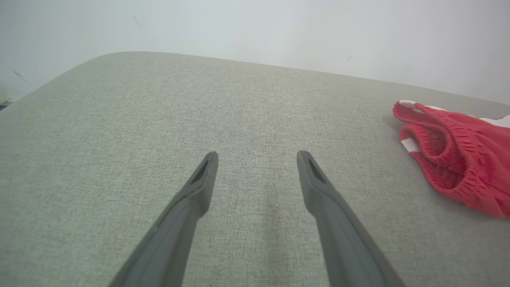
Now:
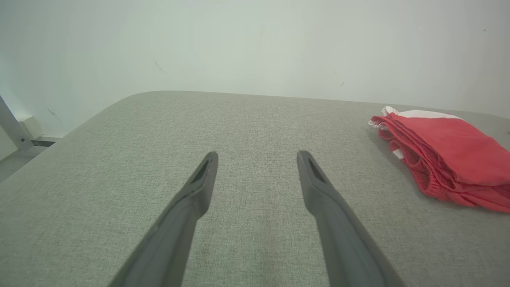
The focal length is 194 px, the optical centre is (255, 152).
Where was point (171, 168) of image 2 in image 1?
[138, 151]
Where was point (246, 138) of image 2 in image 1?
[240, 115]
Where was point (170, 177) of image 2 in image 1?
[136, 163]
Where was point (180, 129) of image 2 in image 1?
[156, 99]
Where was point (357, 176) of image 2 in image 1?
[378, 171]
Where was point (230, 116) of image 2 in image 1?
[221, 86]
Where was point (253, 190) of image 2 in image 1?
[246, 187]
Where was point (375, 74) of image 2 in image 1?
[388, 48]
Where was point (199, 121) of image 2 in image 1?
[180, 90]
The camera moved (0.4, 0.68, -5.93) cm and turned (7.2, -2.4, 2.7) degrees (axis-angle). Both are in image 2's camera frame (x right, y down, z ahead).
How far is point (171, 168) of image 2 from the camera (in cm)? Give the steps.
In image 1: (138, 151)
Lens distortion: small
Without the rotation = (138, 151) rotated by (-7.2, 2.4, -2.7) degrees = (148, 180)
Parallax in x = 148 − 171 = -23 px
Pixels from centre = 148 − 255 = -107 px
Depth = (focal length × move right − pixels from centre × move ahead) ÷ parallax = (194 × 0.4 − (-107) × (-5.93)) ÷ (-23) = (77.6 − 634.51) ÷ (-23) = -556.91 ÷ (-23) = 24.2 cm
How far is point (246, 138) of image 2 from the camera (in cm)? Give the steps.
In image 1: (240, 115)
Lens distortion: small
Without the rotation = (240, 115) rotated by (-7.2, 2.4, -2.7) degrees = (247, 140)
Parallax in y = 140 − 138 = 2 px, too small to triangulate
Estimated depth ≈ 29.5 cm
